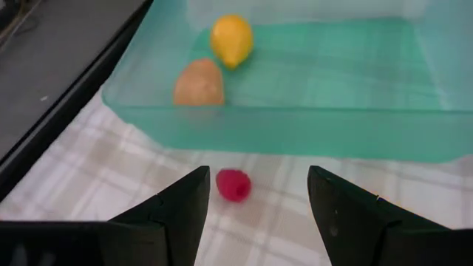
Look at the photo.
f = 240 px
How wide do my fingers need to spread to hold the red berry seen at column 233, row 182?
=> approximately 2.4 centimeters
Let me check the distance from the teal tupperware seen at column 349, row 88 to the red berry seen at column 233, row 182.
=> approximately 13.2 centimeters
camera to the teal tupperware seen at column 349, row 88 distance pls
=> approximately 21.0 centimeters
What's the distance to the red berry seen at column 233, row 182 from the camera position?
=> approximately 16.9 centimeters
